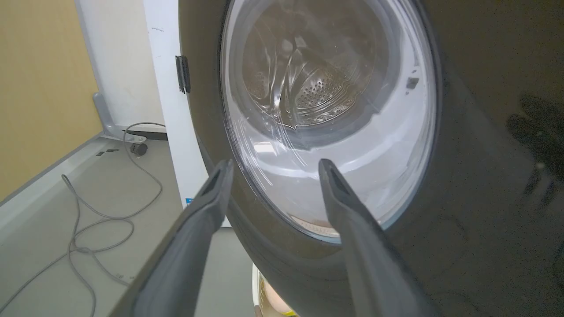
the point at [115, 129] camera distance (m) = 0.978
the point at [56, 152] camera distance (m) = 0.759
the point at [148, 101] camera distance (m) = 0.966
the point at [75, 236] camera distance (m) = 0.609
the point at [165, 202] camera distance (m) = 0.743
the point at [136, 58] camera distance (m) = 0.859
direct distance the point at [75, 236]–the point at [136, 58] (m) = 0.680
